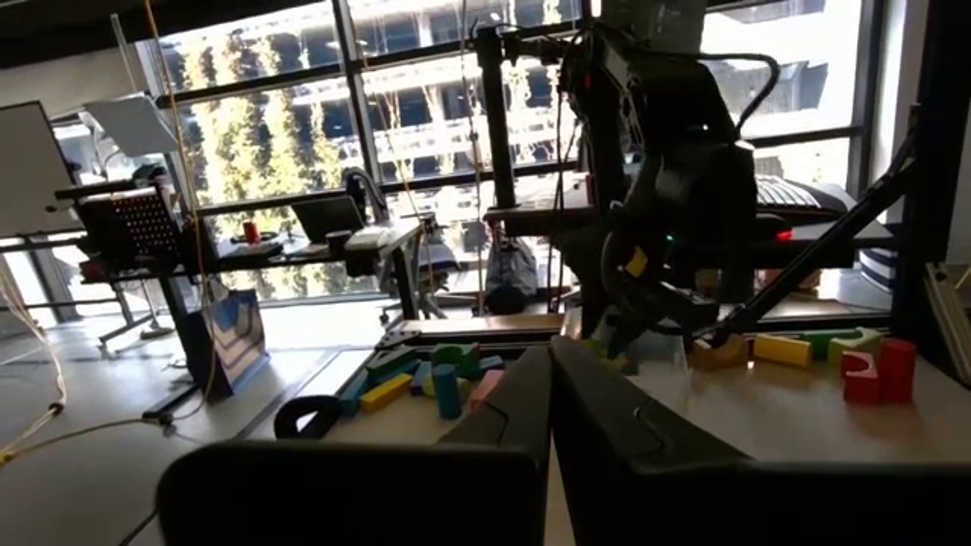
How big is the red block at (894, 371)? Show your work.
Physical span ≈ 6.7 cm
Endpoints: (892, 402), (898, 340)
Apparent span = √((898 − 892)² + (402 − 340)²) = 62 px
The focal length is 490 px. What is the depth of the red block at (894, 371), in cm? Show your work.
Distance from the camera = focal length × physical span ÷ apparent span = 490 × 6.7 ÷ 62 = 53.0 cm
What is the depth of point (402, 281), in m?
2.341
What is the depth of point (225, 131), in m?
3.449
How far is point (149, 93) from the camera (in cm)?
304.8
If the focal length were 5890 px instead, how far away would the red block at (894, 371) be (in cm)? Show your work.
Distance from the camera = focal length × physical span ÷ apparent span = 5890 × 6.7 ÷ 62 = 636.5 cm
